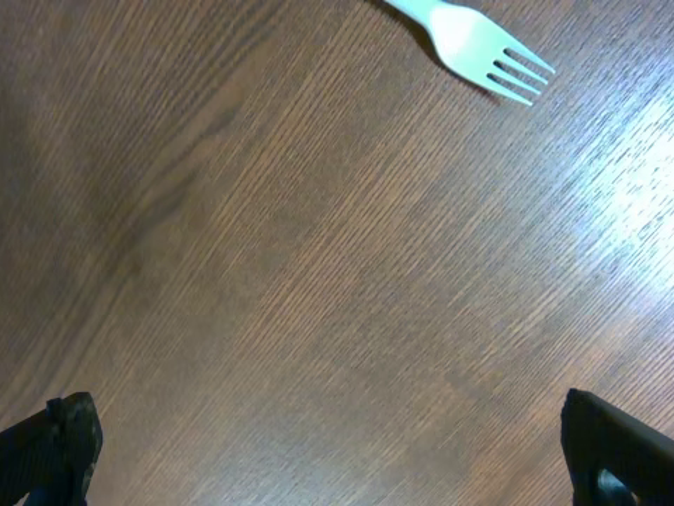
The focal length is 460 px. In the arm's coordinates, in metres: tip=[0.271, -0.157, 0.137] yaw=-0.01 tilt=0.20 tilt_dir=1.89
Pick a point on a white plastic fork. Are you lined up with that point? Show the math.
White plastic fork: pixel (473, 44)
Spot straight below the gripper: (338, 251)
Error right in the picture ≈ 0.059 m
Error up in the picture ≈ 0.099 m
Picture right, in the arm's axes = (cos(yaw), sin(yaw)) = (cos(-0.01), sin(-0.01)) = (1.000, -0.010)
Picture up, in the arm's axes = (-sin(yaw), cos(yaw)) = (0.010, 1.000)
Move = error right · picture right + error up · picture up = 0.059 · (1.000, -0.010) + 0.099 · (0.010, 1.000) = (0.060, 0.098) m
Target = tip + move = (0.271, -0.157) + (0.060, 0.098) = (0.331, -0.059) m
Distance to move = √(0.060² + 0.098²) = 0.115 m
Lined up (within 0.02 m)? 0.115 ≥ 0.02, so no
